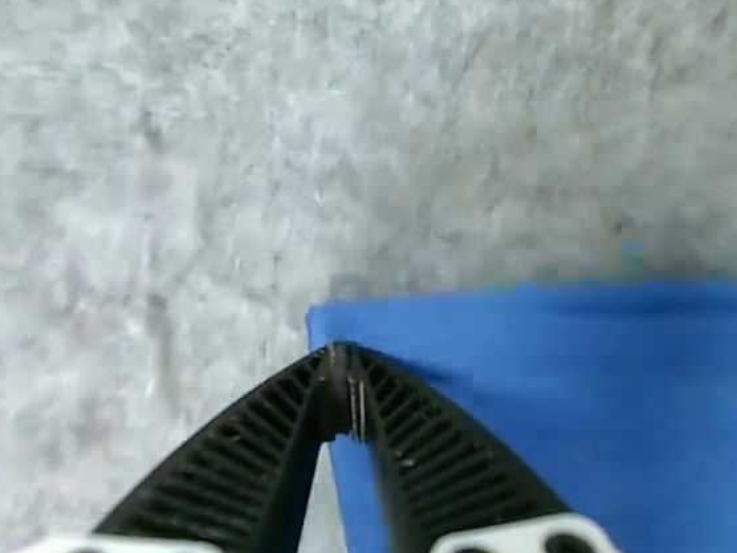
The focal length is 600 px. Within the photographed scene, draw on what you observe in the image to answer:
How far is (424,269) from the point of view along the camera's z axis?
0.430ft

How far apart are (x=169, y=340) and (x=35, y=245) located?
0.034 metres

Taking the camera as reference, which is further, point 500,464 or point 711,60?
point 711,60

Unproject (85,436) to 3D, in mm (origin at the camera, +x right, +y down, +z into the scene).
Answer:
(-68, 38, 146)

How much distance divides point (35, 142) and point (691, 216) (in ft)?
0.443

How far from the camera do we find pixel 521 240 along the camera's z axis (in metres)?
0.129

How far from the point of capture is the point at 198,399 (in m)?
0.143

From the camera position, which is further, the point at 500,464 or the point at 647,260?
the point at 647,260

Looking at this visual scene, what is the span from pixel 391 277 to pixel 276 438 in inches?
1.82

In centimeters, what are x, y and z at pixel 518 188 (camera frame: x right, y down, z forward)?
(3.1, -1.8, 12.5)

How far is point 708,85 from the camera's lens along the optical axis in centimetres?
11.8

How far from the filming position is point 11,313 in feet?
0.436

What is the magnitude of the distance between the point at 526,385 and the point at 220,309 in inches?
2.70

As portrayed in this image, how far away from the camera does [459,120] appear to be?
11.9 centimetres

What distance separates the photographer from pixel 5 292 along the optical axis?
131 mm

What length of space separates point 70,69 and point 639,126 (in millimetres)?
111

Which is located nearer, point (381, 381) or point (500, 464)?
point (500, 464)

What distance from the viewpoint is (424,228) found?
0.419 ft

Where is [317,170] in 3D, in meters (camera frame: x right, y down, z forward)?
(-0.010, -0.022, 0.122)

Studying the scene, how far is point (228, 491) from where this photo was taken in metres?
0.087
